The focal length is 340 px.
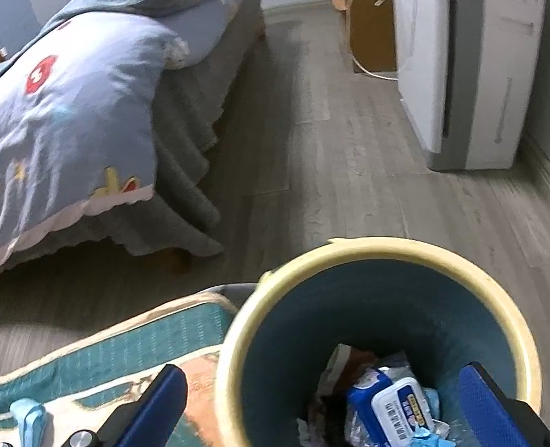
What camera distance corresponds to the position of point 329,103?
1.079 meters

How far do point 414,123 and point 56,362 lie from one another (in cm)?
93.2

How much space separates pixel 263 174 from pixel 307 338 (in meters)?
0.583

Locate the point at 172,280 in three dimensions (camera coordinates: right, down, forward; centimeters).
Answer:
(-22.3, 11.6, 69.7)

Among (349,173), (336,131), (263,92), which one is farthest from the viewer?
(263,92)

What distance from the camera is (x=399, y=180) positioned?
74.7 cm

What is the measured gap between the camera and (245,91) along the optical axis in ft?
4.286

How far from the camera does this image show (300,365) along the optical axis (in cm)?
36.7

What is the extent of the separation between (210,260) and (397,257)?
486mm

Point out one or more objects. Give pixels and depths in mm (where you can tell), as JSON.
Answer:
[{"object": "blue wet-wipe pack", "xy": [395, 419], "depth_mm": 334}, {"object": "light blue glove", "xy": [32, 422]}]

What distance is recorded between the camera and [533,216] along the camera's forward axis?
0.589m

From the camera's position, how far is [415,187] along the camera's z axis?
72.0 centimetres

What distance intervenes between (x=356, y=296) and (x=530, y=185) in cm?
65.0

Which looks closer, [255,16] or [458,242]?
[458,242]

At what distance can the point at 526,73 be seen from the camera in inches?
20.34

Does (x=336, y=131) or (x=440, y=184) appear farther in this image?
(x=336, y=131)

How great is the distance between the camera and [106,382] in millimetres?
306

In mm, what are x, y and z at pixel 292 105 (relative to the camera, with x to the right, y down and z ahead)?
(51, -413, 1122)
